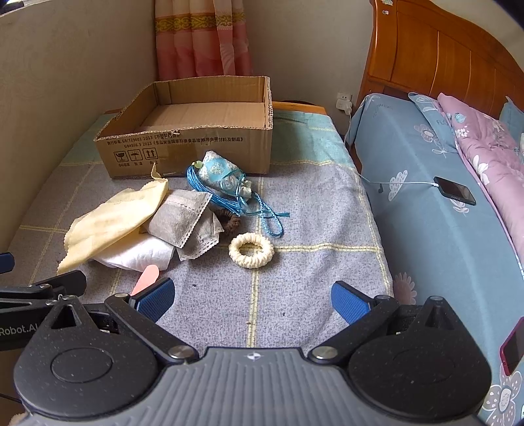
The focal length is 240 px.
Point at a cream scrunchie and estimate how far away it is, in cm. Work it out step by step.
Position in the image: (259, 259)
Edges: (229, 250), (273, 250)
Span in the image = 273 - 229 = 44 px
Actual span ≈ 4.6 cm
Depth = focal length * actual span / span in the image = 240 * 4.6 / 44 = 25.1 cm
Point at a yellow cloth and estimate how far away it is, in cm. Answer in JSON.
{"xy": [91, 232], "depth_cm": 22.1}
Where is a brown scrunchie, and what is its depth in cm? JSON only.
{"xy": [230, 221], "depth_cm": 27.1}
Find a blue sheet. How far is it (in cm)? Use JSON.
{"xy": [444, 247], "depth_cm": 46.0}
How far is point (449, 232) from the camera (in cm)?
45.1
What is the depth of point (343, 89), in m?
1.137
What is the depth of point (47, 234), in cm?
26.6
